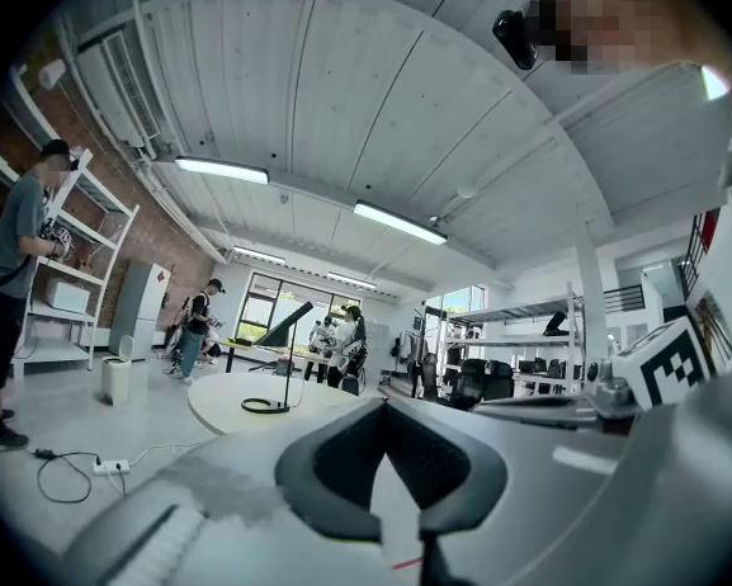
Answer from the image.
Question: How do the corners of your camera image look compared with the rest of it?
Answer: The corners are darkened, fading to black around the edge of the wide-angle view.

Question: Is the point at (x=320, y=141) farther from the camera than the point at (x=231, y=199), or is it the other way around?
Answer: the point at (x=231, y=199)

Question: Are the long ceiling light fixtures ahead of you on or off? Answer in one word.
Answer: On

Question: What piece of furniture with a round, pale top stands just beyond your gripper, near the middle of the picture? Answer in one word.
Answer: Table

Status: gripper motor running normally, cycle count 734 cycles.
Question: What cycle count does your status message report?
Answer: The status message reports a count of 734 cycles.

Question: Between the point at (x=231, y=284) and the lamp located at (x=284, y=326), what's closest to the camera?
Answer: the lamp located at (x=284, y=326)

